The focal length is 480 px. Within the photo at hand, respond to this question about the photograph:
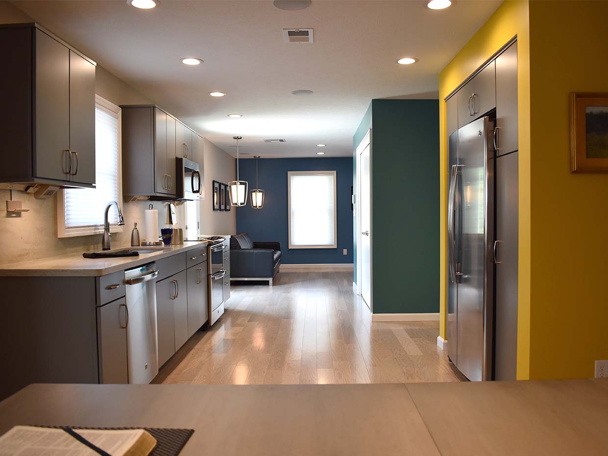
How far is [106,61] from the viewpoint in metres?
3.78

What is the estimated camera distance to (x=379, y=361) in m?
3.91

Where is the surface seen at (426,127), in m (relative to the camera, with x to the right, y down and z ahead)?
(1.37, -1.13, 5.34)

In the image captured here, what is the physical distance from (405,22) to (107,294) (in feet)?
8.23

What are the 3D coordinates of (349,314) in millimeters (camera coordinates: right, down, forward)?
(558, 1047, 5789)

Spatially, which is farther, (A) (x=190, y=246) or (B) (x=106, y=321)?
(A) (x=190, y=246)

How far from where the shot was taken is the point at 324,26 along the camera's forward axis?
319cm

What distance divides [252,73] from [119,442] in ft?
12.7

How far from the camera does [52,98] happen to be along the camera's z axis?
2.65 meters

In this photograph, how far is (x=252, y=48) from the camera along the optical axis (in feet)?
11.8

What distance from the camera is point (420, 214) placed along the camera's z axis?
537 cm

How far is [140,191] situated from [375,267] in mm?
2658

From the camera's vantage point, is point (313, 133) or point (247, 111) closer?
point (247, 111)

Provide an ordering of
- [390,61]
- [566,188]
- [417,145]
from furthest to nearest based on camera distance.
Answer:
1. [417,145]
2. [390,61]
3. [566,188]

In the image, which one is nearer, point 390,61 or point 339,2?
point 339,2

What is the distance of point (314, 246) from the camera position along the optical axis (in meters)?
10.6

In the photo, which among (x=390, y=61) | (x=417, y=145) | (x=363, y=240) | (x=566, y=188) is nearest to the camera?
(x=566, y=188)

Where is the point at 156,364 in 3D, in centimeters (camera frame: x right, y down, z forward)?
(-105, 97, 338)

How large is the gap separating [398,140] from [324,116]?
123 cm

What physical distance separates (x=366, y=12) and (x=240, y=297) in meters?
4.93

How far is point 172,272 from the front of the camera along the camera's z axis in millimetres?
3824

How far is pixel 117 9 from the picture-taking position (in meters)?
2.85

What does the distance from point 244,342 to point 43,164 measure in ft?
8.48
